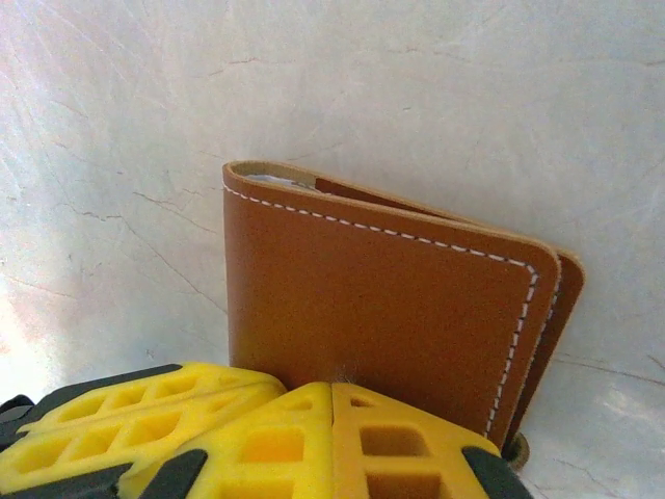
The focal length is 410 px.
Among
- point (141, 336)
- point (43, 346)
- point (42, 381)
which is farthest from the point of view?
point (42, 381)

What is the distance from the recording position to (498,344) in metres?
0.07

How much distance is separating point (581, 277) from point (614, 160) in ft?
0.07

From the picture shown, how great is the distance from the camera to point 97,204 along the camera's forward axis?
0.521 feet

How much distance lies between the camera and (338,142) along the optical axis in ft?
0.30

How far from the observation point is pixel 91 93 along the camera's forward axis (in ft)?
0.45

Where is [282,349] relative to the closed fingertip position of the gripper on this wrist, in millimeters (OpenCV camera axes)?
(-13, -11, 8)

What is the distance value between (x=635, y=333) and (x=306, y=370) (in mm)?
67

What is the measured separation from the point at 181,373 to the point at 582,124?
0.11m

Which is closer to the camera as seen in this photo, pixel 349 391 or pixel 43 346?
pixel 349 391

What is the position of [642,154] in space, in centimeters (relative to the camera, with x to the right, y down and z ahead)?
(5.0, -1.5, 6.4)

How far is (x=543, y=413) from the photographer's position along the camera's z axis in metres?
0.09

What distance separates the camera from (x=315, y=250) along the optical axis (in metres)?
0.08

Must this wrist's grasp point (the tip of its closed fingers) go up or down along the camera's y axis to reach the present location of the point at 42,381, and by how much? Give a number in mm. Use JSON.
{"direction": "down", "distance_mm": 51}

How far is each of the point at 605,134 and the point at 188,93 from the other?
0.10m

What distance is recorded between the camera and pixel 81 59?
13.5 centimetres

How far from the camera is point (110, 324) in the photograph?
0.18 m

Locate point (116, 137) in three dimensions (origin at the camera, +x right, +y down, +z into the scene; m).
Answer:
(-0.072, -0.038, 0.138)

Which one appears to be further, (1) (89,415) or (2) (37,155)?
(2) (37,155)

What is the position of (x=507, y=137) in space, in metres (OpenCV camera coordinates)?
(0.032, -0.020, 0.073)

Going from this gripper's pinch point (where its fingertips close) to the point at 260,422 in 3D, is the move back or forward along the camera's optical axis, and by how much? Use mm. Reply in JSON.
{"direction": "back", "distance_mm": 21}

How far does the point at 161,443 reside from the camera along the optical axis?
0.08 metres

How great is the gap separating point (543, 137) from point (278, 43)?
60 millimetres

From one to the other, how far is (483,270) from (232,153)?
74mm

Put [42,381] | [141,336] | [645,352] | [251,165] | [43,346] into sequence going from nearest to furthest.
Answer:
[645,352], [251,165], [141,336], [43,346], [42,381]

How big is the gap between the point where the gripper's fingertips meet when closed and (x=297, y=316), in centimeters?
2.2
